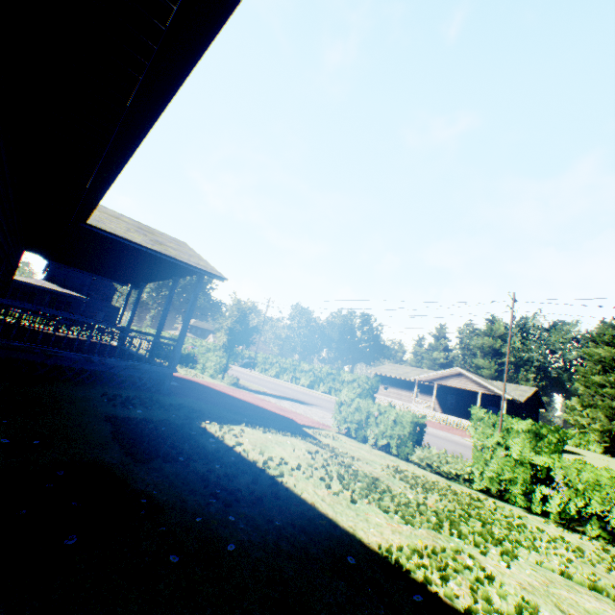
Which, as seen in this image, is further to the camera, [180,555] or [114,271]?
[114,271]

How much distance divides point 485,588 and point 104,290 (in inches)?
2574

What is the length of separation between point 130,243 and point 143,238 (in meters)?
1.37

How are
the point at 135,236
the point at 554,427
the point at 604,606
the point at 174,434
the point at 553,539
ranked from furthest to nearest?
the point at 554,427, the point at 135,236, the point at 553,539, the point at 174,434, the point at 604,606

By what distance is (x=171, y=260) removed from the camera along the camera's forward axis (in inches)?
377

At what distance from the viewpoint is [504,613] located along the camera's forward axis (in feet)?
9.43

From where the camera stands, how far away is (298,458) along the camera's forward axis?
20.9 feet

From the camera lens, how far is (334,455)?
7391 mm

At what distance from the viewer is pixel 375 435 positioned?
13.1 meters

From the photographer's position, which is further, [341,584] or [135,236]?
[135,236]

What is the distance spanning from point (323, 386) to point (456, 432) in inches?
609

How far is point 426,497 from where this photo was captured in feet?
23.2

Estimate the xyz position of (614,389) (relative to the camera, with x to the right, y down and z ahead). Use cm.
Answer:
(4867, 1303, 4875)

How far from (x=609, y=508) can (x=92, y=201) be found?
47.1 feet

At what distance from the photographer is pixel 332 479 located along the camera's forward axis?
5.60m

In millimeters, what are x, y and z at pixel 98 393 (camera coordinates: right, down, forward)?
(-5392, 2219, 7934)

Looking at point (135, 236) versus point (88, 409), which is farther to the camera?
point (135, 236)

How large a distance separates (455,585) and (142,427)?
547 cm

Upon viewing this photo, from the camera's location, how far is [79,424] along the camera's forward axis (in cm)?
539

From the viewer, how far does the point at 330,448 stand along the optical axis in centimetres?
865

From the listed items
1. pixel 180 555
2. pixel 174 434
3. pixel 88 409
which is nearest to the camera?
pixel 180 555

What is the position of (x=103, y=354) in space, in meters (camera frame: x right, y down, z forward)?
(-7.09, 1.62, 10.68)

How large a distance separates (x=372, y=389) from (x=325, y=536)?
31702 mm
